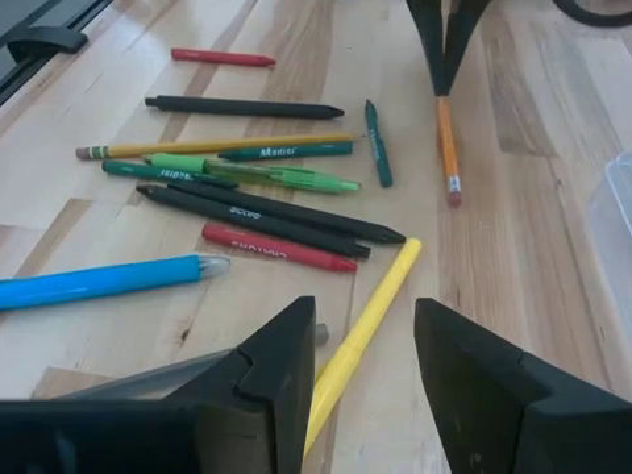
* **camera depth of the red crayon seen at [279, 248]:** 233 mm
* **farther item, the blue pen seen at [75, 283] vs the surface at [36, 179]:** the surface at [36, 179]
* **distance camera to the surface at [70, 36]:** 376 mm
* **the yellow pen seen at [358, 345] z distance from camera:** 197 mm
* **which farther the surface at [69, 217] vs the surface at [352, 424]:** the surface at [69, 217]
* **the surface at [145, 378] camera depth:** 191 mm
